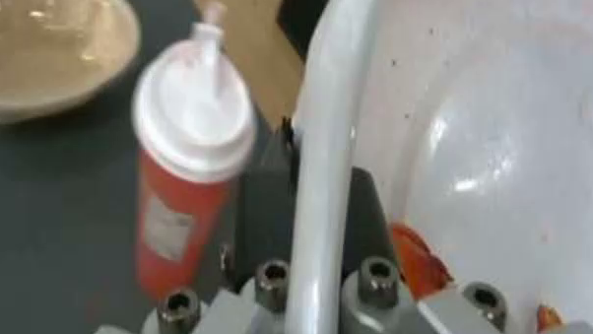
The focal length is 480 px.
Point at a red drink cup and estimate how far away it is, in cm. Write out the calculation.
Pixel: (193, 111)
Edges: (140, 162), (246, 160)
Apparent size = sqrt((246 - 140)**2 + (162 - 160)**2) = 106 px
Physical size ~ 7.9 cm
Depth = focal length * physical size / apparent size = 480 * 7.9 / 106 = 35.8 cm
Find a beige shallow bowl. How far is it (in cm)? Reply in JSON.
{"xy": [16, 45], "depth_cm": 52.6}
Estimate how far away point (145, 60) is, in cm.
61.4
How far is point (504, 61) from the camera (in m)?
0.172
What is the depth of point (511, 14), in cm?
17.1
